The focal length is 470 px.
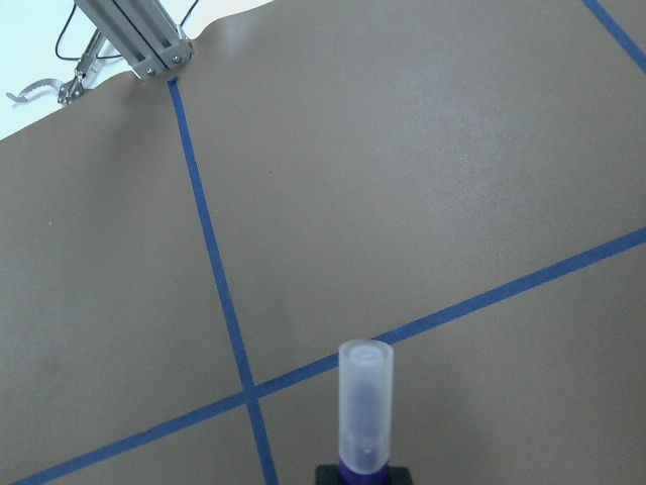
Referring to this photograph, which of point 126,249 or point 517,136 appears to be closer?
point 517,136

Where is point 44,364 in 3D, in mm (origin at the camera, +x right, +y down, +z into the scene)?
(-259, 115, 432)

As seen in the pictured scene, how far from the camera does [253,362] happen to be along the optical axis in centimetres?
37.7

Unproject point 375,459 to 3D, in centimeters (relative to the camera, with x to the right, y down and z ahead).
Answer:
(1.5, 6.4, 13.6)

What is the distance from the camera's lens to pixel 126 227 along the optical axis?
46.5 cm

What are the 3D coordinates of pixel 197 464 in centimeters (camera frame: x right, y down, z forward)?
(-9.7, 17.2, 35.8)

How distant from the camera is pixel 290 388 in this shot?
0.361 m

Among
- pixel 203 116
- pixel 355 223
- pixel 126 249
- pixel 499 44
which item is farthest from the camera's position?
pixel 203 116

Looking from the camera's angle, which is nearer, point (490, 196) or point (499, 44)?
point (490, 196)

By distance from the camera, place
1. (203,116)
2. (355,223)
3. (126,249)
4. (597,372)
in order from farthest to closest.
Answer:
(203,116)
(126,249)
(355,223)
(597,372)

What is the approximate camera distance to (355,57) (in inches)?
18.32

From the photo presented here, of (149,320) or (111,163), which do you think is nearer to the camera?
(149,320)

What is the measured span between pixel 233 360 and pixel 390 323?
0.132 meters

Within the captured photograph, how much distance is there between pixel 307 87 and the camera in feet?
1.536

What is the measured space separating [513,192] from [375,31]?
8.76 inches

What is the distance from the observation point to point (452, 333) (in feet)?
1.124

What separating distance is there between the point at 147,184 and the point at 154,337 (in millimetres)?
162

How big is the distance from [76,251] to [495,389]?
16.13 inches

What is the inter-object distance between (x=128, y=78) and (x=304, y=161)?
0.263 metres

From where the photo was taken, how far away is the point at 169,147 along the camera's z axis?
0.491m

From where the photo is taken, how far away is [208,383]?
0.381m

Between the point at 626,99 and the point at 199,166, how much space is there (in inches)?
15.08

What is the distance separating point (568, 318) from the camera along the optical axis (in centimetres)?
32.5
